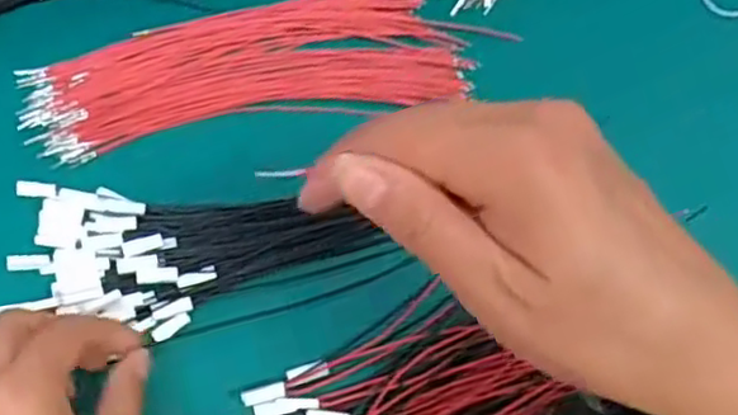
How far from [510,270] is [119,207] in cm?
22.1

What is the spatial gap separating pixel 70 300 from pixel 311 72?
0.570 ft

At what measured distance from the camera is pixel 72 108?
39.7 cm

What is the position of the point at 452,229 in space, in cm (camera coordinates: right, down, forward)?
(2.3, 0.6, 23.4)

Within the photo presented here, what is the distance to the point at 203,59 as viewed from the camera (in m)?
0.415

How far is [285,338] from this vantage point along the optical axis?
0.376 meters

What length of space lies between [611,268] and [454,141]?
5.4 cm

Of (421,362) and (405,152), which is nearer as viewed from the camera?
(405,152)

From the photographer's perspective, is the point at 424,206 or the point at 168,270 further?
the point at 168,270

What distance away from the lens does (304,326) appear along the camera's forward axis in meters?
0.377

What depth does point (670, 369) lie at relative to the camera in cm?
23.0

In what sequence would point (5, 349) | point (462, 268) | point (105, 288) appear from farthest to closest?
point (105, 288)
point (5, 349)
point (462, 268)

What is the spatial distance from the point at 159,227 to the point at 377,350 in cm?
12.1

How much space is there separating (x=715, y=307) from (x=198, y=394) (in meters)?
0.224

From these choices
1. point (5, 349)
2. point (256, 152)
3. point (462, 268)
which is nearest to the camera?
point (462, 268)

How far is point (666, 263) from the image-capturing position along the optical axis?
0.235m

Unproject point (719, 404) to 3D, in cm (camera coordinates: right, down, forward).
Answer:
(9.5, 5.4, 23.5)

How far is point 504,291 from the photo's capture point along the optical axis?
231 millimetres

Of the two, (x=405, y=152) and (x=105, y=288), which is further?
(x=105, y=288)

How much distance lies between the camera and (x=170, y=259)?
37.7 centimetres

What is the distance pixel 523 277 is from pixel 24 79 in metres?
0.293

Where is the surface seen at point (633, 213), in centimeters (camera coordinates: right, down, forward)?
(7.2, 0.2, 23.5)

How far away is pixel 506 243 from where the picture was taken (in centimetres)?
23.0
